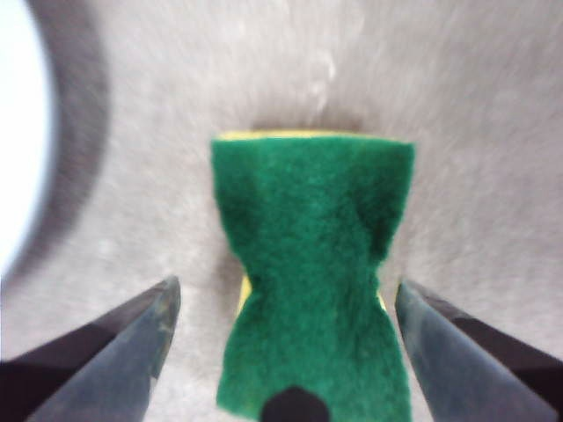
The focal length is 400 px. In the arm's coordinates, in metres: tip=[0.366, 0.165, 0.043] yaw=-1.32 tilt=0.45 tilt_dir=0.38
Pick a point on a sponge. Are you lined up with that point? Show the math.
Sponge: at (311, 201)
Where the gripper would land: (288, 285)
Offset right in the picture ≈ 0.007 m
Offset up in the picture ≈ 0.028 m
Picture right, in the arm's axes = (cos(yaw), sin(yaw)) = (cos(-1.32), sin(-1.32)) = (0.248, -0.969)
Picture up, in the arm's axes = (-sin(yaw), cos(yaw)) = (0.969, 0.248)
Move = offset right * picture right + offset up * picture up = 0.007 * (0.248, -0.969) + 0.028 * (0.969, 0.248) = (0.029, 0.000) m
Goal = tip + move = (0.366, 0.165) + (0.029, 0.000) = (0.395, 0.165) m
Length of the move = sqrt(0.029^2 + 0.000^2) = 0.029 m
Lined up (within 0.02 m)? 0.029 >= 0.02, so no
